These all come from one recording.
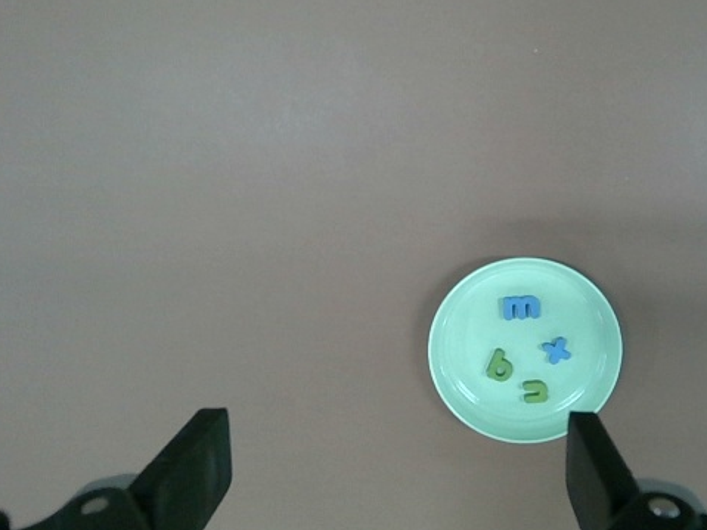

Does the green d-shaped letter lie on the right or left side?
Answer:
right
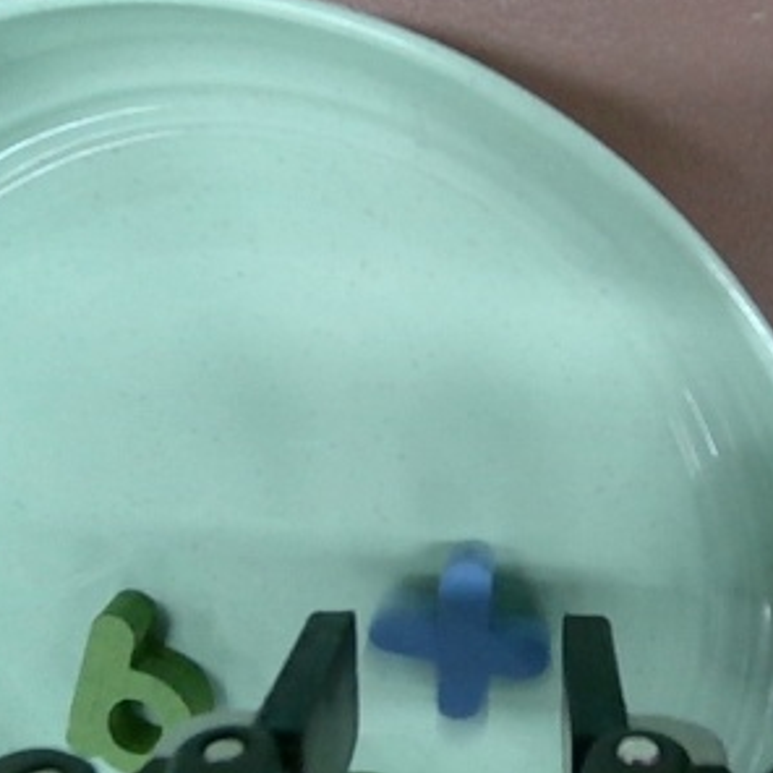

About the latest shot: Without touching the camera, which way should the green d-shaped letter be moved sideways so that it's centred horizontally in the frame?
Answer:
right
